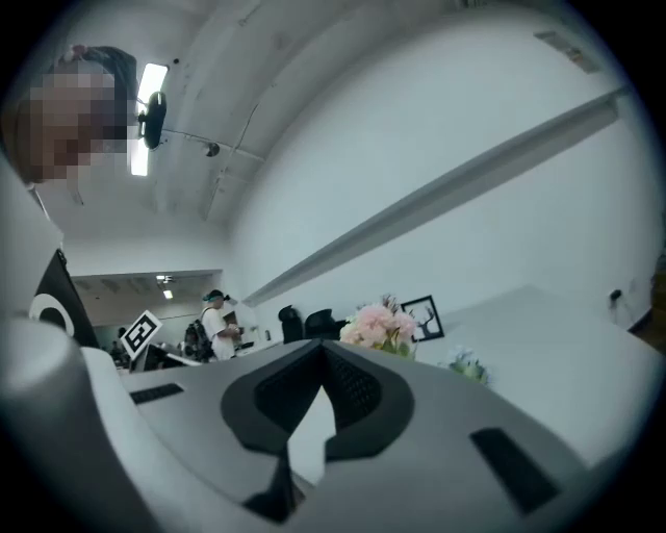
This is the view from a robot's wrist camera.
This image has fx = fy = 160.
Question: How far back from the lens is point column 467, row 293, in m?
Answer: 0.706

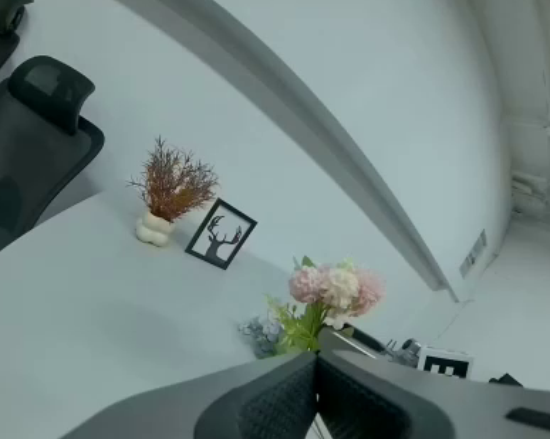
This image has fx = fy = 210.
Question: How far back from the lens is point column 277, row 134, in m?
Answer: 0.955

